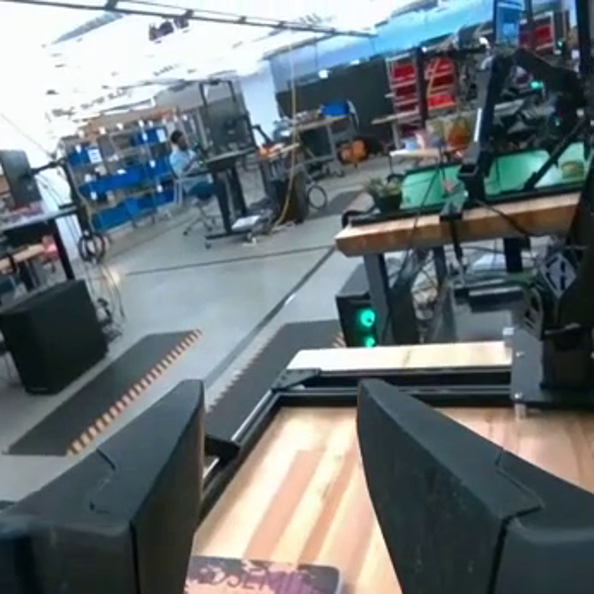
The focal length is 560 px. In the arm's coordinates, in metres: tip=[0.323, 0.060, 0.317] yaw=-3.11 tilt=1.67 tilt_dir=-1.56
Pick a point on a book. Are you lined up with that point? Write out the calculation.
Book: pixel (260, 587)
Where the gripper would land, going straight down: below the image
Gap right in the image ≈ -0.069 m
Gap up in the image ≈ 0.311 m
Image right, in the arm's axes = (cos(yaw), sin(yaw)) = (cos(-3.11), sin(-3.11)) = (-1.000, -0.032)
Image up, in the arm's axes = (-sin(yaw), cos(yaw)) = (0.032, -1.000)
Move = gap right * image right + gap up * image up = -0.069 * (-1.000, -0.032) + 0.311 * (0.032, -1.000) = (0.079, -0.309) m
Goal = tip + move = (0.323, 0.060) + (0.079, -0.309) = (0.402, -0.249) m
Length of the move = sqrt(0.079^2 + (-0.309)^2) = 0.319 m
Lined up (within 0.02 m)? 0.319 >= 0.02, so no
